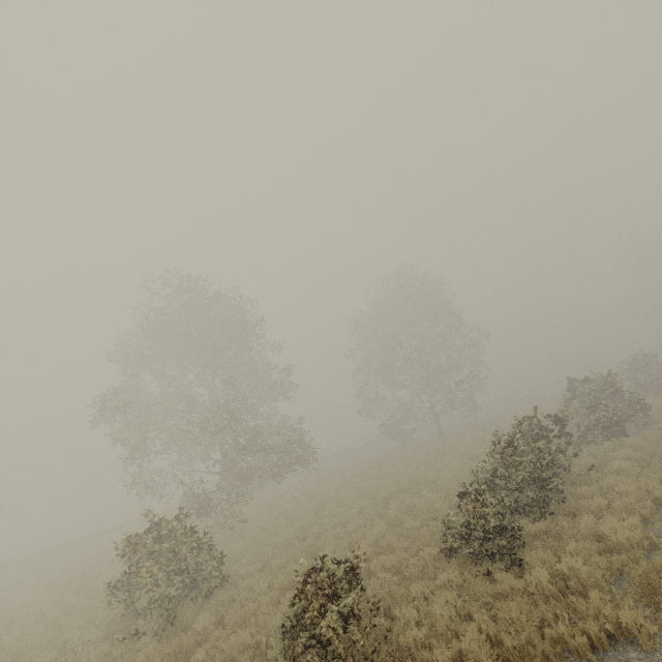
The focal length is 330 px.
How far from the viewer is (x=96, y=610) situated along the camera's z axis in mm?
13594

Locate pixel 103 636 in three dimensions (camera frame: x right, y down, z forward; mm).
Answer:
(-7331, 9869, 10688)

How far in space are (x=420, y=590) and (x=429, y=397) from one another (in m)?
25.7

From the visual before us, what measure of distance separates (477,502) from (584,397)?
15362 millimetres

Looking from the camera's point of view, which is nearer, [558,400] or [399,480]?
[399,480]

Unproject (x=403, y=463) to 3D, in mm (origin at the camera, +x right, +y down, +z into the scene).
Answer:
(5732, 10447, 26016)

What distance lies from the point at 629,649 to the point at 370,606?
4.25 m

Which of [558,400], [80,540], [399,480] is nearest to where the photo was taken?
[399,480]

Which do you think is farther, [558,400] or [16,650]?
[558,400]

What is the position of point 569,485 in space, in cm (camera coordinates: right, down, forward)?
(878, 570, 1220)

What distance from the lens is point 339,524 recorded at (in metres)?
15.6

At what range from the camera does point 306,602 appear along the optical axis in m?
6.50

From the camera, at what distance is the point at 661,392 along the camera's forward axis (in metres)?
25.2

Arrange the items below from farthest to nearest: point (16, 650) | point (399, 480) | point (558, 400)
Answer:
1. point (558, 400)
2. point (399, 480)
3. point (16, 650)

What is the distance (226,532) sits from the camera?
68.3 feet

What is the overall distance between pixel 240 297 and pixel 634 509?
2258 cm

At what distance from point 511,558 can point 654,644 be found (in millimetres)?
3087

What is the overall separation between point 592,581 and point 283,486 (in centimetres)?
2977

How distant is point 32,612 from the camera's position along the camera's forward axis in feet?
50.7

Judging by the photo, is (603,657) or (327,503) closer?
(603,657)

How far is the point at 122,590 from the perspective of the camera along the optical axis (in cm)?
1091
